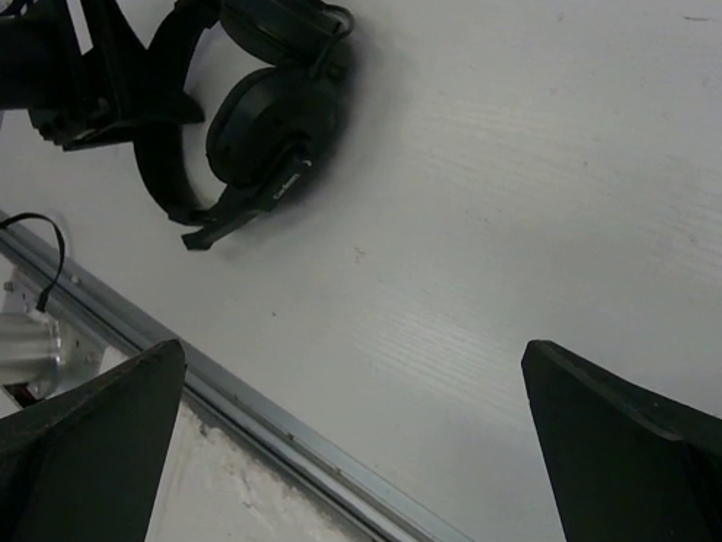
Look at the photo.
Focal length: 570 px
(1) camera to the headphones near (258,99) distance pls
[cm]
Solution: 31 centimetres
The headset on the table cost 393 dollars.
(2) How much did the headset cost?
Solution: 393 dollars
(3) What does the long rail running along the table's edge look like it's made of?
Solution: It looks like it's made of grey metal, perhaps aluminium.
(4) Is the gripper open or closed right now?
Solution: It's open
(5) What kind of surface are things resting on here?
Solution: A whitish tabletop
